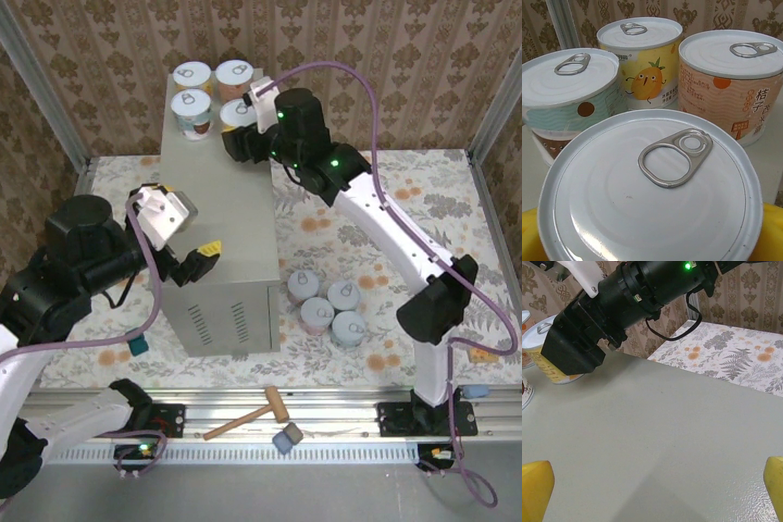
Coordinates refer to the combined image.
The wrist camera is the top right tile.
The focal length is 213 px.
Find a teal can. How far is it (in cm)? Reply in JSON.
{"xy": [561, 103], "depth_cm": 11.2}
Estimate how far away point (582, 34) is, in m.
0.577
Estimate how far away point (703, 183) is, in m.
0.072
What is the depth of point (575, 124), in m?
0.123
